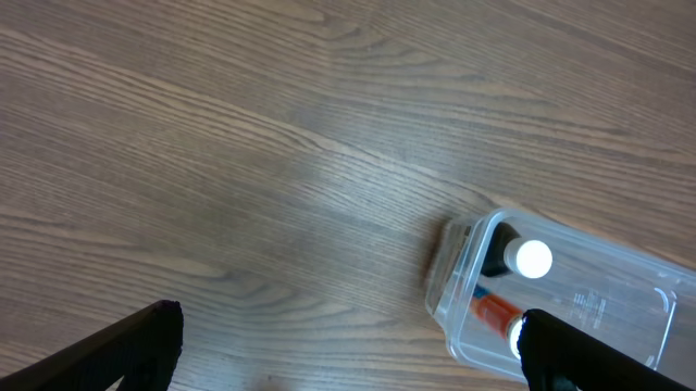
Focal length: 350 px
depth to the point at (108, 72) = 13.4 inches.
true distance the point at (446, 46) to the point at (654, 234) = 13.1 inches.
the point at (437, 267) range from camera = 14.9 inches.
